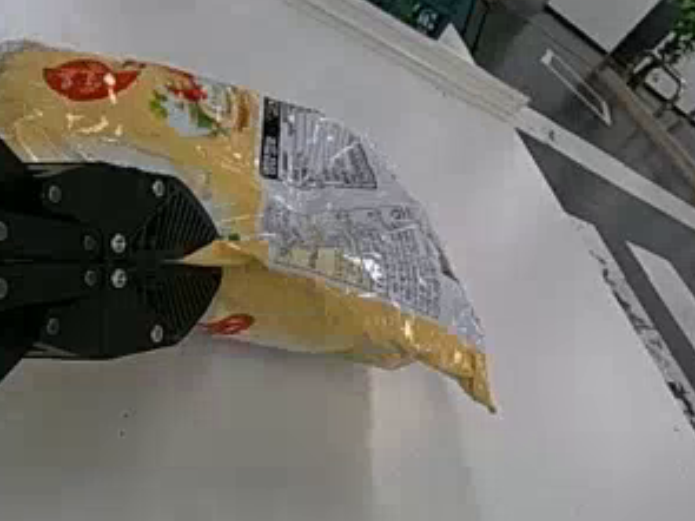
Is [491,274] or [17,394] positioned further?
[491,274]

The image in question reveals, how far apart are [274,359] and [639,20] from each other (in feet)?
37.106

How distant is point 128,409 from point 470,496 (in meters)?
0.170

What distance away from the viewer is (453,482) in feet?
0.852

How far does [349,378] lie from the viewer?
26.9 cm

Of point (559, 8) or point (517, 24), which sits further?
point (559, 8)

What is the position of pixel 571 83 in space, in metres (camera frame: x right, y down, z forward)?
(2.735, -2.164, 6.055)

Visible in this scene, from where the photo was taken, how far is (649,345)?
2.373 metres

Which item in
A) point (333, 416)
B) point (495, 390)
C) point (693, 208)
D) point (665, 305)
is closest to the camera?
point (333, 416)

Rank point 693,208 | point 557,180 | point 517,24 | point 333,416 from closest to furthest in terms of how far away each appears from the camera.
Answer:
point 333,416 → point 557,180 → point 693,208 → point 517,24

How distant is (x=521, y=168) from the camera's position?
2.033ft

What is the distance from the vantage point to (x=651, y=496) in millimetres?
338

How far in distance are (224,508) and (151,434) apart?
0.039m

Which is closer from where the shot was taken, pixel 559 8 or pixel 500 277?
pixel 500 277

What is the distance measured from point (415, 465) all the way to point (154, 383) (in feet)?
0.430

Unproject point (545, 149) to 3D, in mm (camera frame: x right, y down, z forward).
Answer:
(1399, -784, 3523)

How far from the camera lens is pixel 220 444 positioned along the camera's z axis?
0.689ft

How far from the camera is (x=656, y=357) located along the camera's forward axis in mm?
2328

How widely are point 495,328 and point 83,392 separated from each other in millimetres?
270

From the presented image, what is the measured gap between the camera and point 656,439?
384 millimetres

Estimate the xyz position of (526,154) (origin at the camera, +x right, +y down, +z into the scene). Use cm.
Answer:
(23.9, -14.2, 66.7)

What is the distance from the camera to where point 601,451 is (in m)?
0.341

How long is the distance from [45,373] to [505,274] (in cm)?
34.1
